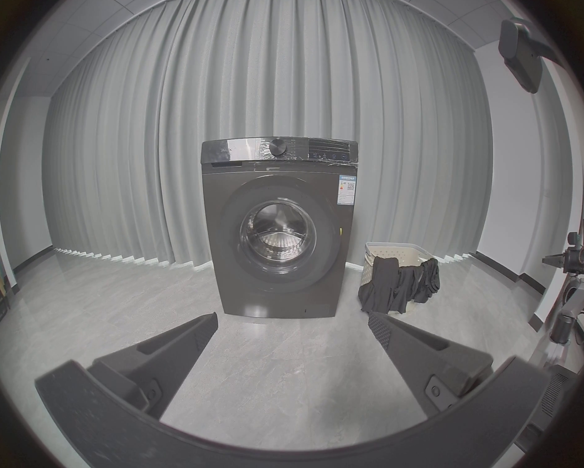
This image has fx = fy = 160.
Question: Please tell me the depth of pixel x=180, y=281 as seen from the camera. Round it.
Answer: Around 1.03m.

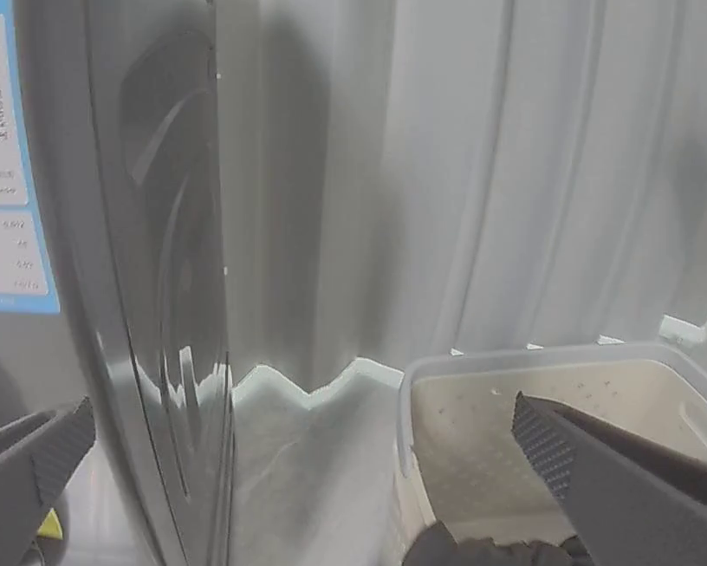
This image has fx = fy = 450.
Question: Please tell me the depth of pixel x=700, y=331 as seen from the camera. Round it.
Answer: Around 1.12m.

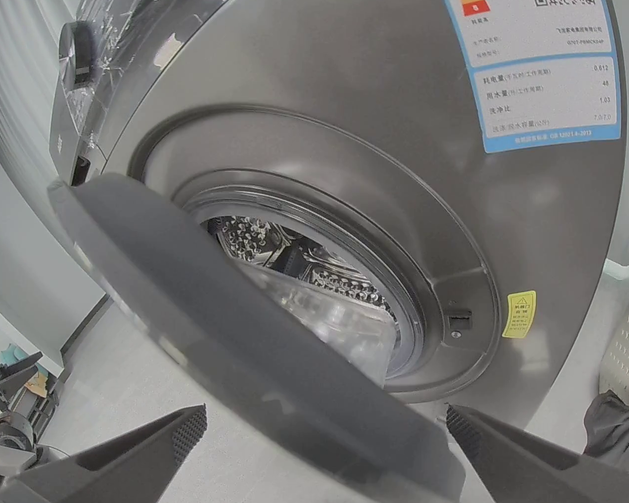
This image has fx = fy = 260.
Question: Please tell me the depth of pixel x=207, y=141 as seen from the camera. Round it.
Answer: Around 0.17m.

